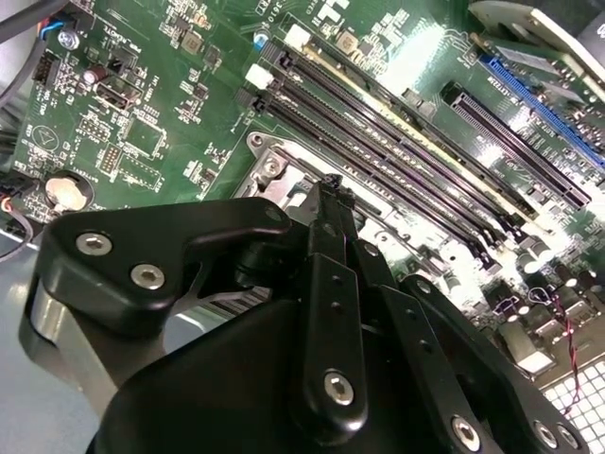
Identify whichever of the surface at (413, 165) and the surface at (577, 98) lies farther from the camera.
The surface at (413, 165)
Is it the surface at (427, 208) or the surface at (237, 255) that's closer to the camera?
The surface at (237, 255)
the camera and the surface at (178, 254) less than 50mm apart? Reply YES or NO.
NO
